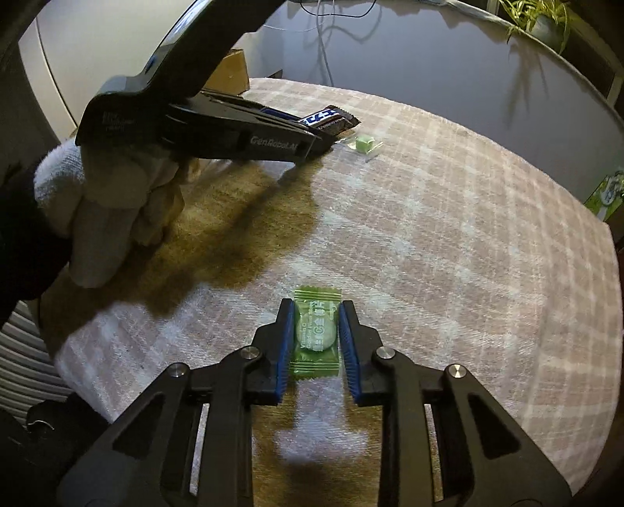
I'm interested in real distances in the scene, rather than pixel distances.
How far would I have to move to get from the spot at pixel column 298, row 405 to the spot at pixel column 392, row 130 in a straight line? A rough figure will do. around 245 millimetres
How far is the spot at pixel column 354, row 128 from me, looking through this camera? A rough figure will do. around 218 millimetres
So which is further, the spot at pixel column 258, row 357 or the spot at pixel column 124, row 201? the spot at pixel column 124, row 201
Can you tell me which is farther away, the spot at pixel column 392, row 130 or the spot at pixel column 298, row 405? the spot at pixel column 392, row 130
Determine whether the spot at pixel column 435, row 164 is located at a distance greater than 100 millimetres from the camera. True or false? true
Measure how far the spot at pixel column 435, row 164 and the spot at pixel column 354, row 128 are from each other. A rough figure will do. around 86 millimetres
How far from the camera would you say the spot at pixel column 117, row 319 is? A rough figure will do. around 122 millimetres
